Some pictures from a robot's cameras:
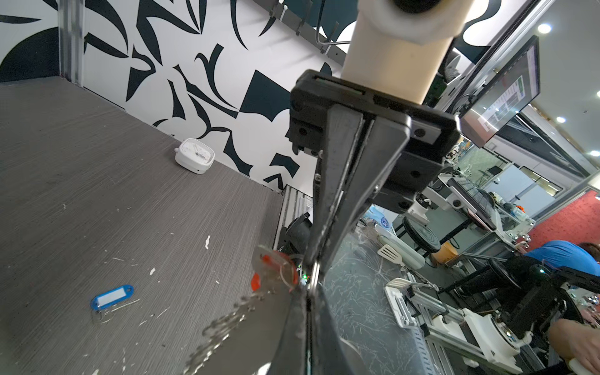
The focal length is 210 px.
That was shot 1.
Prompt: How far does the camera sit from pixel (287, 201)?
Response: ~73.8 centimeters

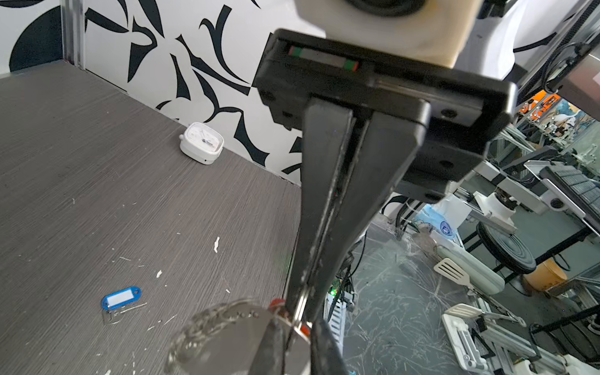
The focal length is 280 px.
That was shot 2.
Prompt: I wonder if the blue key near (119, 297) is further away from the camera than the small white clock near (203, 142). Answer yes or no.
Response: No

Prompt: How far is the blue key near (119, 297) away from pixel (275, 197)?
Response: ~38.5 centimeters

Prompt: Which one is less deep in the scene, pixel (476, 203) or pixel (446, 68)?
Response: Pixel (446, 68)

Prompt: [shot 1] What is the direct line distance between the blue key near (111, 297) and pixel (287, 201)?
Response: ~48.7 centimeters

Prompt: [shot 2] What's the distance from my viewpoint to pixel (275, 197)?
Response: ~70.1 centimeters

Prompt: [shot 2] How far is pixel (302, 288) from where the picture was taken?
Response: ~10.5 centimeters

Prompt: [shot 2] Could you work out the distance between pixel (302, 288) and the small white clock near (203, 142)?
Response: ~61.9 centimeters

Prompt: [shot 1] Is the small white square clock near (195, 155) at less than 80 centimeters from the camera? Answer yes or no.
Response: Yes

